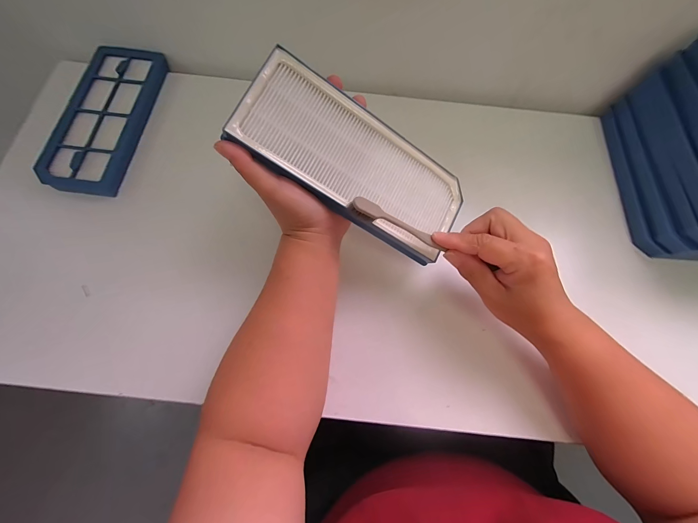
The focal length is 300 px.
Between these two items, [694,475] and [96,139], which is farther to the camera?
[96,139]

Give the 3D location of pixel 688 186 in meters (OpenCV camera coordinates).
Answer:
(0.343, -0.076, 0.301)

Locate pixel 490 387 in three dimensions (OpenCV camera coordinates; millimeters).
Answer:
(139, 124, 292)

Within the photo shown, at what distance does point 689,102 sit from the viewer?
30.4 centimetres

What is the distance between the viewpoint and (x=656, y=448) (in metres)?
0.216

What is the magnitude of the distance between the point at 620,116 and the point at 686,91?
68 mm

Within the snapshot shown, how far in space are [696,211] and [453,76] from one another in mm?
295

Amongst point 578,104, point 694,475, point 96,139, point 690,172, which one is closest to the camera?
point 694,475

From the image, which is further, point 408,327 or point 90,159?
point 90,159

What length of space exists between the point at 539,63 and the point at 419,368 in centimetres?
38.5

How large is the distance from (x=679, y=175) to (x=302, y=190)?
0.388 metres

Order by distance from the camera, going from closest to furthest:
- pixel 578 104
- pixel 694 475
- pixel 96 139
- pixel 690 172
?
pixel 694 475 → pixel 690 172 → pixel 96 139 → pixel 578 104

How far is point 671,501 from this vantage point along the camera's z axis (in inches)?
8.66

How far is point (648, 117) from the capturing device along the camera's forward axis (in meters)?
0.341

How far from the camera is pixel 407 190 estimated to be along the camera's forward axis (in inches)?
10.47

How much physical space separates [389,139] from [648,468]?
325 millimetres

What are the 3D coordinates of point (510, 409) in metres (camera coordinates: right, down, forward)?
(0.156, 0.143, 0.286)

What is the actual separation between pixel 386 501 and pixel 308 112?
299 mm

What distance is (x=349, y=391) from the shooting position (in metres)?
0.287

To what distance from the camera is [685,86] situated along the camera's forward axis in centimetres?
30.9

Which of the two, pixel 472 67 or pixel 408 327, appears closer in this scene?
pixel 408 327

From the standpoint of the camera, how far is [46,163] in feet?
1.097

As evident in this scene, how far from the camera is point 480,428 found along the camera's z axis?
0.917 feet
